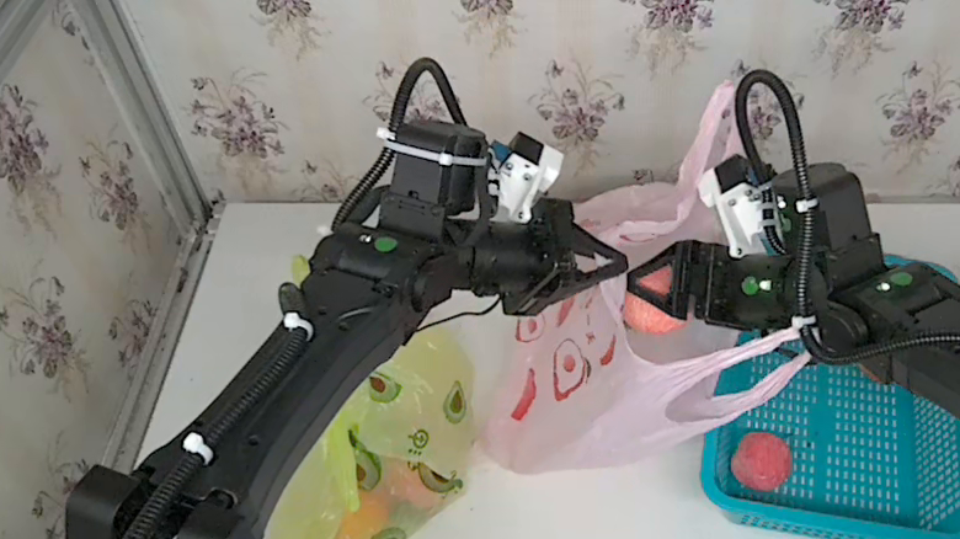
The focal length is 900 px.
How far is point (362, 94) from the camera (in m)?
1.131
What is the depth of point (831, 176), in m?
0.667
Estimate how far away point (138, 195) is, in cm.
111.5
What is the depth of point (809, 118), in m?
1.168
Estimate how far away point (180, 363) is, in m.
1.059
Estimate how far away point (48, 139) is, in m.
0.937
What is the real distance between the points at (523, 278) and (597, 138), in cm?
51.7
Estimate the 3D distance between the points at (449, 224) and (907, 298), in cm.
33.8
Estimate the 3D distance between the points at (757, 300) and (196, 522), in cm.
44.9
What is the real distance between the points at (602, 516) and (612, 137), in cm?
49.8
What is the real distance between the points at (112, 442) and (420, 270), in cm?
65.0
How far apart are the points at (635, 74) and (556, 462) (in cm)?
52.9
